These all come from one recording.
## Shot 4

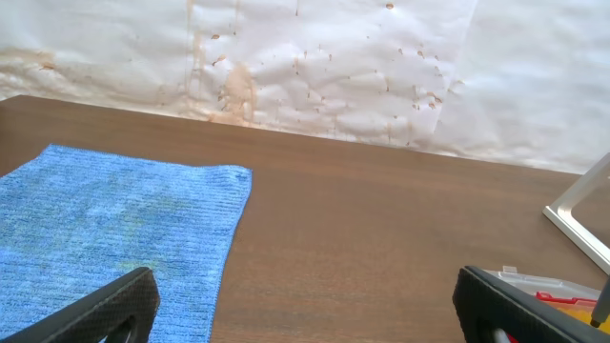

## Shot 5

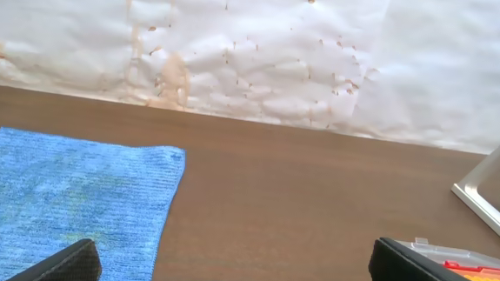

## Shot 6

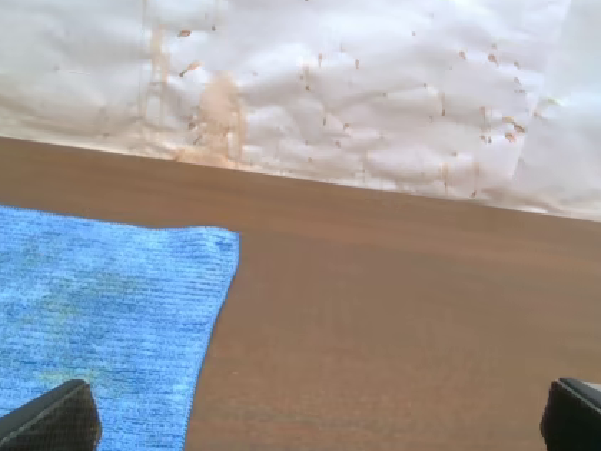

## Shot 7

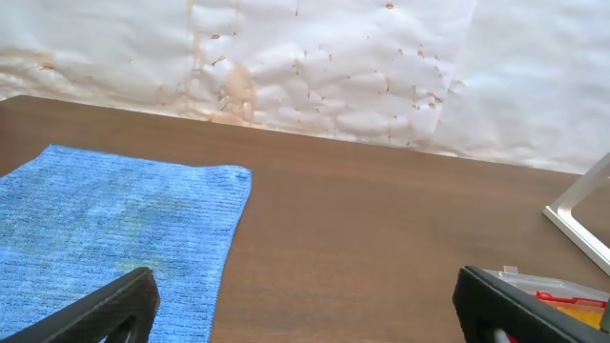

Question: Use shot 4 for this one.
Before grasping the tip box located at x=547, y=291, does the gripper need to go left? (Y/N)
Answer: N

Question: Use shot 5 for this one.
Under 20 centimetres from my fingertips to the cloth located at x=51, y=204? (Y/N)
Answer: N

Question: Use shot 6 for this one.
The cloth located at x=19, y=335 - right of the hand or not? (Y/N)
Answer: N

